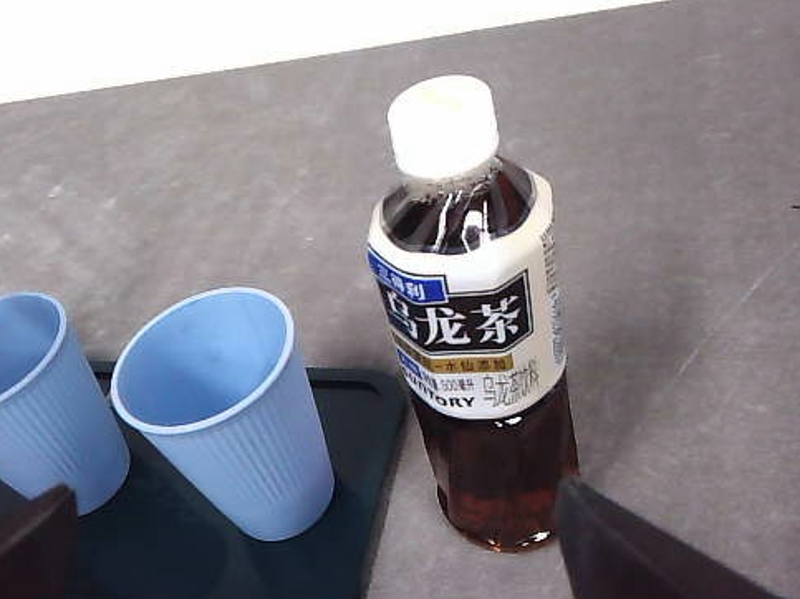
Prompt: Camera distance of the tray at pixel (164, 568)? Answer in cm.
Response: 37.2 cm

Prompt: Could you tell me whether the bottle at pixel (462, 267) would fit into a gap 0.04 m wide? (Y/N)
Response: N

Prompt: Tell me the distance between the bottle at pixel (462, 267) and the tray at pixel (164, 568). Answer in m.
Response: 0.236 m

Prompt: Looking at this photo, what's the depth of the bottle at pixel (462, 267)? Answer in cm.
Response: 22.1 cm

